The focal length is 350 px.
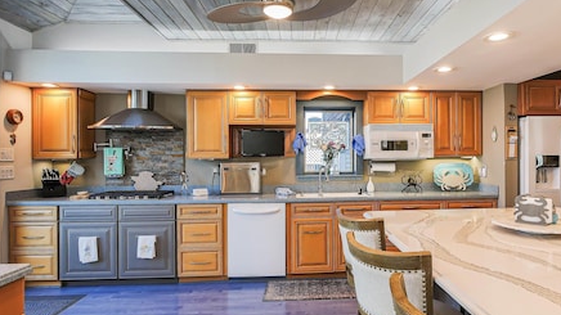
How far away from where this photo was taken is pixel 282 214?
3751mm

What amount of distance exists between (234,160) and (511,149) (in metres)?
3.24

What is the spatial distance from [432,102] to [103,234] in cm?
393

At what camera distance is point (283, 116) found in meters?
4.08

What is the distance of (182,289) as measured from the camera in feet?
11.9

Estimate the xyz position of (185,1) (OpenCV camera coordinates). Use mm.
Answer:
(-822, -1399, 3290)

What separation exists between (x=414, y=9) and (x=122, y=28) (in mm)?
3220

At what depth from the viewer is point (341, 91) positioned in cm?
407

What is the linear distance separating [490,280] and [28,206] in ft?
14.0

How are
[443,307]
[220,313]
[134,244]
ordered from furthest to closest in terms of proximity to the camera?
[134,244], [220,313], [443,307]

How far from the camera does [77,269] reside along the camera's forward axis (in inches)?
152

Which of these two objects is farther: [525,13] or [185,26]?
[185,26]

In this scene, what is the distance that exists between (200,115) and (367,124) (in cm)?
196

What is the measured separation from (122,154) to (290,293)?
8.60ft

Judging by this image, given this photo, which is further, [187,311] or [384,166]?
[384,166]

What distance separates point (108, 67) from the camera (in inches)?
153

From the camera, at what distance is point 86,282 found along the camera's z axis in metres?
3.91

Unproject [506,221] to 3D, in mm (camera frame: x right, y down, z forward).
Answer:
(1377, 392, 1927)

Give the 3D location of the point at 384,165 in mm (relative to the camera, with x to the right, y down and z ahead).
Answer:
(1316, 98, 4200)

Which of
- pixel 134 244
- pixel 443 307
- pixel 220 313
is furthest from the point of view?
pixel 134 244

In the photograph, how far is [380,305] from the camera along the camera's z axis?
1334 millimetres

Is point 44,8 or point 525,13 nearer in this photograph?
point 525,13

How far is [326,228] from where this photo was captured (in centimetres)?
373
